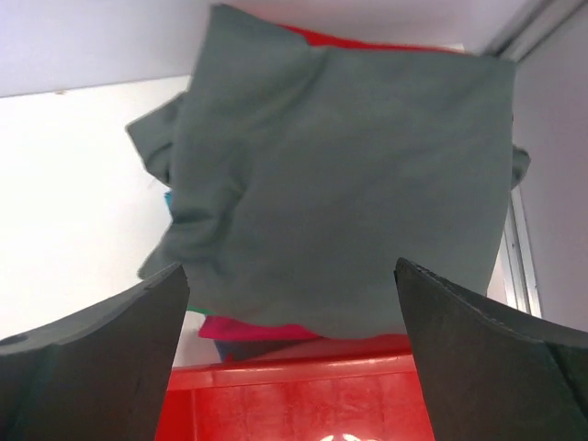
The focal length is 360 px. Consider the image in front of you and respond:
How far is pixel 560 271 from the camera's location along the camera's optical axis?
0.321 meters

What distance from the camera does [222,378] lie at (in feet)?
0.828

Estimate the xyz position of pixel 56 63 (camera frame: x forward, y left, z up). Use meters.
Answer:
(0.326, 0.217, 0.147)

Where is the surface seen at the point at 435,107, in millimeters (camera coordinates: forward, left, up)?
(271, -108, 88)

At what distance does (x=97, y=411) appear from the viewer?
80mm

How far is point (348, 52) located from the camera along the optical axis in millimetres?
284

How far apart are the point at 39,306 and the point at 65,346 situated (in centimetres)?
35.8

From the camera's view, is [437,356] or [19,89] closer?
[437,356]

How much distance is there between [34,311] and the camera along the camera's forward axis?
13.91 inches

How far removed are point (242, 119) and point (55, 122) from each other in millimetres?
232

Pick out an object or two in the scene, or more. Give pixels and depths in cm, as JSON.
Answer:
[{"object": "red t-shirt", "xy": [249, 327], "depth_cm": 28.1}]

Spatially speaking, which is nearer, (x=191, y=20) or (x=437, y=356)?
(x=437, y=356)

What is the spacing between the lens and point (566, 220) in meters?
0.305

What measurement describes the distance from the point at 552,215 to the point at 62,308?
0.477m

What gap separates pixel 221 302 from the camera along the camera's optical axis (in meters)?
0.251

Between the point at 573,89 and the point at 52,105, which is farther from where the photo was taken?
the point at 52,105

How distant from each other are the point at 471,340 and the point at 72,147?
1.340 ft

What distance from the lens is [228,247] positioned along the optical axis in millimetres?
259
